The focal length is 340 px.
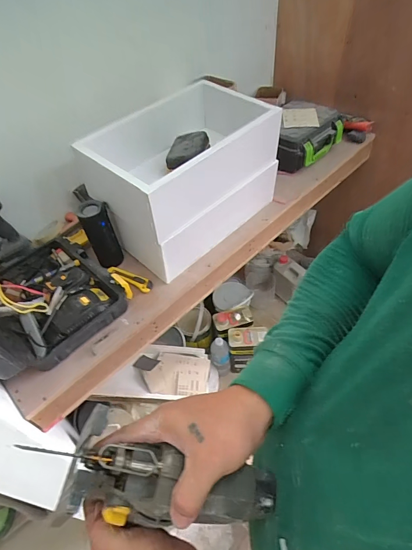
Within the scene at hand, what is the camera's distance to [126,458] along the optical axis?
286 mm

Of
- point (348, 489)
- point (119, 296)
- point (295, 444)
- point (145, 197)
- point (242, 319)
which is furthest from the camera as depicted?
point (242, 319)

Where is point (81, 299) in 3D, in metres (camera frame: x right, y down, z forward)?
(-0.289, 0.057, 0.781)

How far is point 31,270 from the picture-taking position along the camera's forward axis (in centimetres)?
89.2

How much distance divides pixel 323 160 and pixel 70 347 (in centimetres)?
101.8

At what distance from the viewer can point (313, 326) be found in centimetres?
33.8

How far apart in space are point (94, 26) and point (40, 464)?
1179 millimetres

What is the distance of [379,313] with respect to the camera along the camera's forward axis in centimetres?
25.4

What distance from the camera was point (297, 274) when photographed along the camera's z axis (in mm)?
1658

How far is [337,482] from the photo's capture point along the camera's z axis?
0.237m

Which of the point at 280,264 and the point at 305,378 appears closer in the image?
the point at 305,378

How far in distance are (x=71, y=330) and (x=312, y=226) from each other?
4.663 ft

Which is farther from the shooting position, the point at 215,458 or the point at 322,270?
the point at 322,270

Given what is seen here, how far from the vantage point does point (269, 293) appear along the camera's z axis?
5.931 ft

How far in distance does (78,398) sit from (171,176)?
1.798ft

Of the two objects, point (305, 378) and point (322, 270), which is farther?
point (322, 270)

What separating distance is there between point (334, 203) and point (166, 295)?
121.1 centimetres

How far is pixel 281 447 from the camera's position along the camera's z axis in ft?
1.029

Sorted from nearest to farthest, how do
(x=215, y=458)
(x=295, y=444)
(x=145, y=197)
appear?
(x=215, y=458) → (x=295, y=444) → (x=145, y=197)

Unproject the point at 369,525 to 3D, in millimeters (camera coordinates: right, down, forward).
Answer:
(98, 150, 203)

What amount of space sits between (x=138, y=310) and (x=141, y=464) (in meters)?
0.575

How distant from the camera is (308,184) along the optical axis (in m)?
1.127

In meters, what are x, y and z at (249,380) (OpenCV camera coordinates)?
(0.040, 0.096, 0.308)
